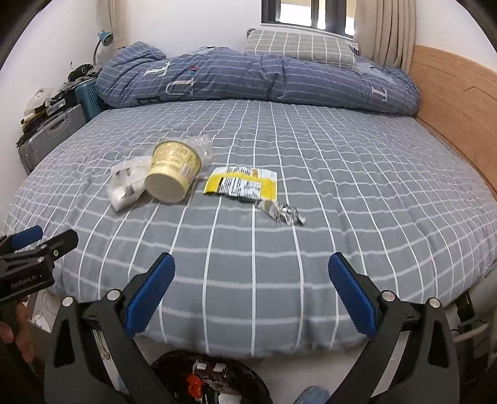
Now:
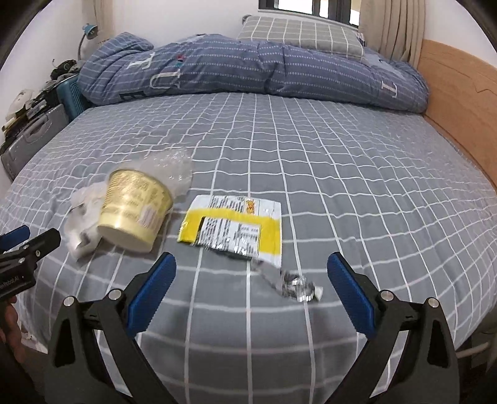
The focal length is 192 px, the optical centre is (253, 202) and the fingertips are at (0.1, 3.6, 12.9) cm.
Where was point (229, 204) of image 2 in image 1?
[240, 170]
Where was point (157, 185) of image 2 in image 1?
[192, 153]
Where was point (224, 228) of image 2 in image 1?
[237, 183]
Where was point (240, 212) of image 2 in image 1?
[248, 175]
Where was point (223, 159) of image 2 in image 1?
[234, 146]
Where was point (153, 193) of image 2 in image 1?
[190, 157]
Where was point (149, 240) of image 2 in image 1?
[185, 188]
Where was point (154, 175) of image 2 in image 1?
[190, 146]
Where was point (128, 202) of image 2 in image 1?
[173, 160]
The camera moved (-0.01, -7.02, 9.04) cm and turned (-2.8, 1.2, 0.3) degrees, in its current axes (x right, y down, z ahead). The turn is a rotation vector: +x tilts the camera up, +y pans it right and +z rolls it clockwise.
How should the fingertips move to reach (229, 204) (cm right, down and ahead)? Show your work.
Same point in image 1: (240, 170)
Lens distortion: small
With the camera's turn undone = (240, 170) rotated by (2.8, -1.2, -0.3) degrees = (236, 160)
Parallax in y = 160 - 204 = -44 px
Pixels from centre = 160 - 202 = -42 px
Depth = (focal length * move down - pixels from centre * move ahead) / parallax = (192 * (-7.02) - (-42) * 9.04) / (-44) = (-1347.84 - (-379.68)) / (-44) = -968.16 / (-44) = 22.0 cm
Right of the camera = (x - centre x) * depth / focal length = (229 - 253) * 22.0 / 192 = -2.8 cm
Down from the camera = (y - centre y) * depth / focal length = (204 - 202) * 22.0 / 192 = 0.2 cm
From the fingertips = (right, down, depth) - fingertips = (-2.8, 0.2, 22.0) - (0.1, 3.6, 12.9) = (-2.9, -3.4, 9.1) cm
Would the fingertips close on that exact spot? no
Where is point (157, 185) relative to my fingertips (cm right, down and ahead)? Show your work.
Same point in image 1: (192, 153)
Lens distortion: too large to triangulate
Depth by eye ~ 17.7 cm
Right of the camera ~ -9.7 cm
Down from the camera ~ -1.7 cm
From the fingertips = (right, down, depth) - fingertips = (-9.7, -1.7, 17.7) - (0.1, 3.6, 12.9) = (-9.8, -5.3, 4.8) cm
Would the fingertips close on that exact spot? no
